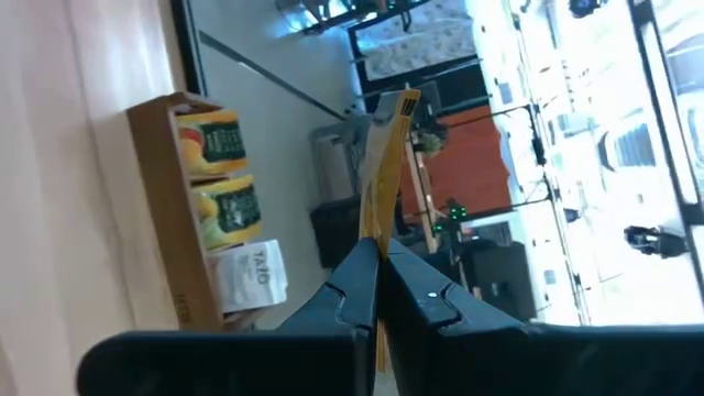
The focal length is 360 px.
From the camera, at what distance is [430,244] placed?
2801mm

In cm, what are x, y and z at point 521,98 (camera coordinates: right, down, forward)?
(168.7, -94.5, 348.7)

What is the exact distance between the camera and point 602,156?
10.879 ft

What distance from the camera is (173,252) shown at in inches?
14.05

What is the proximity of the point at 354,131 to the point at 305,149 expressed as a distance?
1.922ft

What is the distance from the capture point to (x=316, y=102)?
3.543 meters

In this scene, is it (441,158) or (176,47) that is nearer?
(176,47)

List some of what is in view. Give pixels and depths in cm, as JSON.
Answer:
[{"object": "thin yellow-orange tea packet", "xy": [384, 175], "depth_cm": 9.6}]

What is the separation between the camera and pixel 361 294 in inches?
2.73

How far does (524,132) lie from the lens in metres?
3.500

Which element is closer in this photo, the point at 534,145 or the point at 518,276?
the point at 518,276

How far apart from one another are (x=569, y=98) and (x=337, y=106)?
2322 millimetres

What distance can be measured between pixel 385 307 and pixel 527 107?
3.907 metres

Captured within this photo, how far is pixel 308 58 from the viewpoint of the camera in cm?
353.8

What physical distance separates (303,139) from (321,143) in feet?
1.014

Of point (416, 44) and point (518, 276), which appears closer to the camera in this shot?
point (518, 276)

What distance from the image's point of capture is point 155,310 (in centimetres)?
34.0

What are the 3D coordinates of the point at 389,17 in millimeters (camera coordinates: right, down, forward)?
(417, -1853, 3712)
